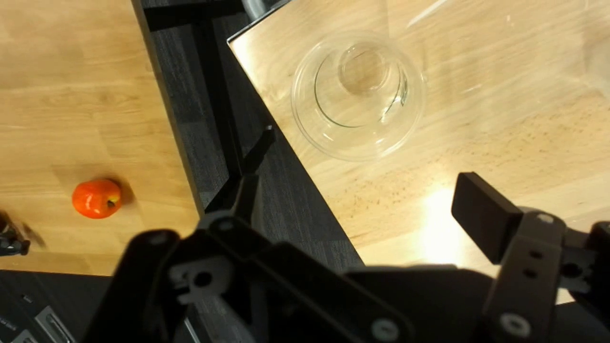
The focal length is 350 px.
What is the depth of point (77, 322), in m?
1.237
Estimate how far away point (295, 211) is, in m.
1.534
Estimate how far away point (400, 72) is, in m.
0.340
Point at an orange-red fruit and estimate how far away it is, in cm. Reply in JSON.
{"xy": [98, 199], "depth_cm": 64.3}
